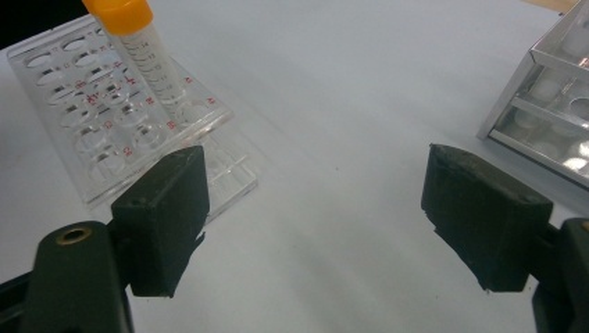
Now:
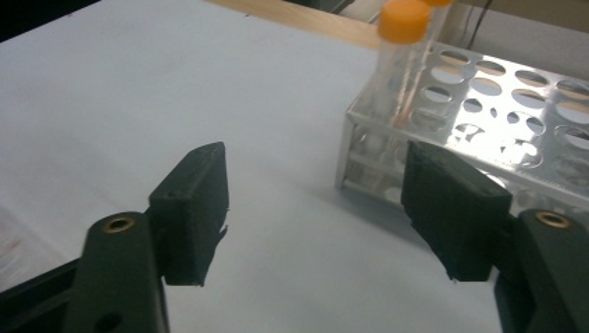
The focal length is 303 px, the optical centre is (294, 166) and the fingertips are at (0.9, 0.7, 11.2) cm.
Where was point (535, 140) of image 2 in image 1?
out of view
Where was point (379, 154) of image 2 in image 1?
[550, 100]
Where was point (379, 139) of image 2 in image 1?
[556, 84]
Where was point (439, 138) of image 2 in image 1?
out of view
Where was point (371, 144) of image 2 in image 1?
[541, 91]
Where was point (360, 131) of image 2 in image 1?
[537, 72]
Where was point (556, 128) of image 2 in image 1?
out of view
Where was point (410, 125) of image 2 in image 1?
out of view
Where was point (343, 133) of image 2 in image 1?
[514, 75]
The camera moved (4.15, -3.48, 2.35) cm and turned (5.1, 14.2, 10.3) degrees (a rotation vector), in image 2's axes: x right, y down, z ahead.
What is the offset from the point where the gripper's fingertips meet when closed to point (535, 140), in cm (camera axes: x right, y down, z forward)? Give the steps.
Same point in image 1: out of view, so can't triangulate
Depth by eye ≈ 15.2 cm
Right of the camera = (x - centre x) * depth / focal length = (535 - 294) * 15.2 / 303 = 12.1 cm
Down from the camera = (y - centre y) * depth / focal length = (140 - 166) * 15.2 / 303 = -1.3 cm
From the fingertips = (right, down, depth) - fingertips = (12.1, -1.3, 15.2) - (0.9, 0.7, 11.2) = (11.2, -2.0, 4.0) cm
Between the fingers? no
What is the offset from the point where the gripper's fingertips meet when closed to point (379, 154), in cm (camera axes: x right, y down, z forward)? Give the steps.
Same point in image 1: (550, 100)
Lens distortion: small
Corrected for the turn = (550, 100) rotated by (-5.1, -14.2, -10.3) degrees = (428, 104)
Disparity in y = 104 - 154 = -50 px
Pixels from centre = 104 - 166 = -62 px
Depth = (focal length * move down - pixels from centre * move ahead) / disparity = (303 * (-3.48) - (-62) * 2.35) / (-50) = (-1054.44 - (-145.7)) / (-50) = -908.74 / (-50) = 18.2 cm
Right of the camera = (x - centre x) * depth / focal length = (379 - 294) * 18.2 / 303 = 5.1 cm
Down from the camera = (y - centre y) * depth / focal length = (154 - 166) * 18.2 / 303 = -0.7 cm
From the fingertips = (right, down, depth) - fingertips = (5.1, -0.7, 18.2) - (0.9, 0.7, 11.2) = (4.2, -1.4, 7.0) cm
Between the fingers? no
